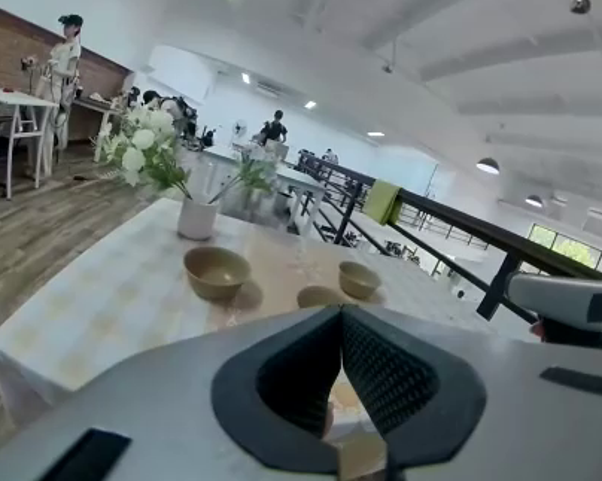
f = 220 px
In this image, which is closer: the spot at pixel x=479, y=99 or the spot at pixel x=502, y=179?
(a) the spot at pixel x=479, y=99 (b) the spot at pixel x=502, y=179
a
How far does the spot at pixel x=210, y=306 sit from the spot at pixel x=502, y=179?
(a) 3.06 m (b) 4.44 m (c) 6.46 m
c
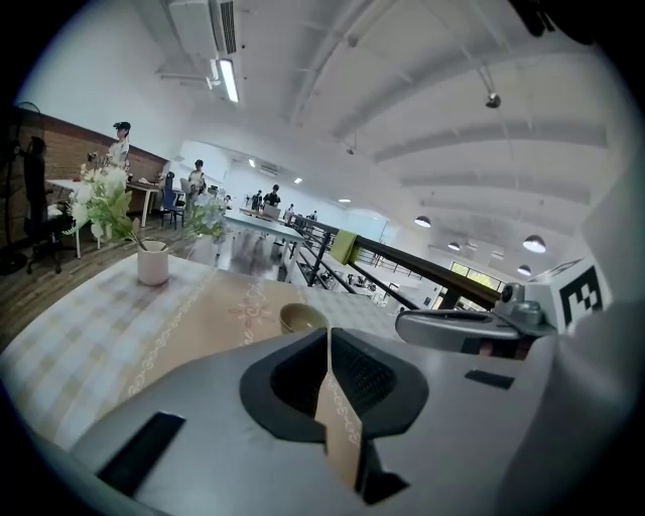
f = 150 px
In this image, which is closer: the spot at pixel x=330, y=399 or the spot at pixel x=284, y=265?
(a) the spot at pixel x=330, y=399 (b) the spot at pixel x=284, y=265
a
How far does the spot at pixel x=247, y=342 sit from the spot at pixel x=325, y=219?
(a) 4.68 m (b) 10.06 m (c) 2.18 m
a
